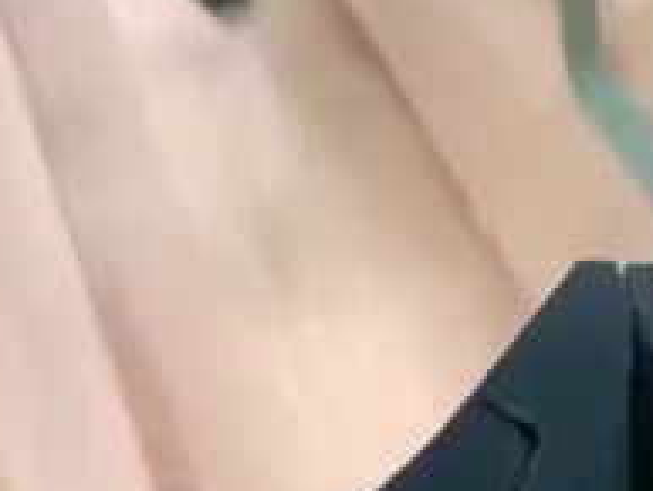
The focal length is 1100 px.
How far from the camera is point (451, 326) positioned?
38.3cm

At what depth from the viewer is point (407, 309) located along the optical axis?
0.391 metres

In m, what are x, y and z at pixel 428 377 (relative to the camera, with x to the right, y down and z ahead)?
(0.036, 0.044, 0.378)

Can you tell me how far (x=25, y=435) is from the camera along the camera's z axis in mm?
417

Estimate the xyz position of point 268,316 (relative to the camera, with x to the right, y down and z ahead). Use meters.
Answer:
(-0.018, 0.024, 0.408)

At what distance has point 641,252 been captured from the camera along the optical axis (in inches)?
14.65

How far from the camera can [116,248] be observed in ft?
1.449

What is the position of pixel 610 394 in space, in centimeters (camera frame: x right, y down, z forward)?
(2.0, 1.0, 7.5)

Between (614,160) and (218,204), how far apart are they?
0.152 m

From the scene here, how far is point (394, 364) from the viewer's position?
384mm

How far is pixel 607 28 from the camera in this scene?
0.418 meters

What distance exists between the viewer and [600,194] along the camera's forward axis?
38.6 cm

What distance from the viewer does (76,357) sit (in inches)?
16.77

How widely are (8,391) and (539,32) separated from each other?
0.779ft
